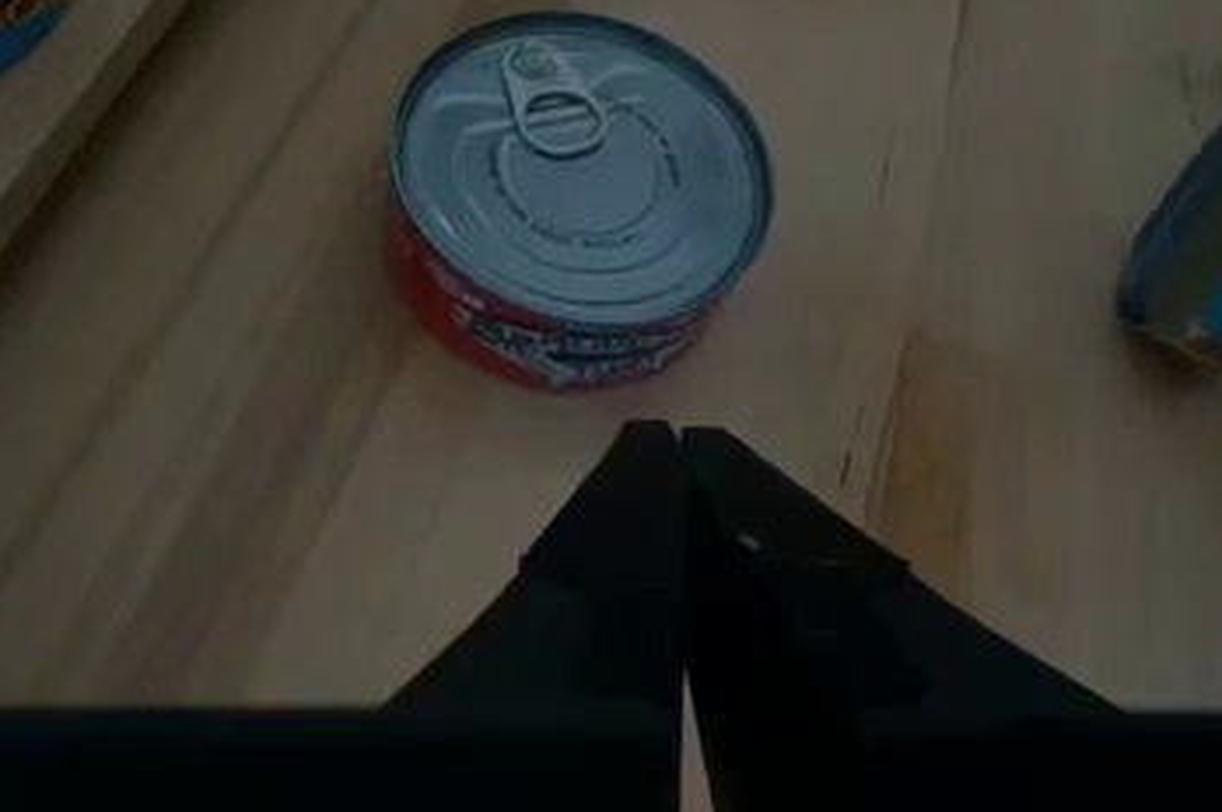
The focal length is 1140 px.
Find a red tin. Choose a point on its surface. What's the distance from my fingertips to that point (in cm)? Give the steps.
Where the fingertips would meet: pixel (697, 488), depth: about 11.0 cm
Red tin: pixel (579, 194), depth: about 24.7 cm
Forward = object depth - fingertip depth = 24.7 - 11.0 = 13.7 cm
Right of the fingertips: about -1.3 cm
Down from the fingertips: about -4.0 cm
Straight-line distance = sqrt(forward^2 + right^2 + down^2) = sqrt(13.7^2 + (-1.3)^2 + (-4.0)^2) = 14.3 cm
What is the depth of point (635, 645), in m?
0.064
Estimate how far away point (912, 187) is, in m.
0.309
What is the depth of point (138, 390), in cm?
23.3
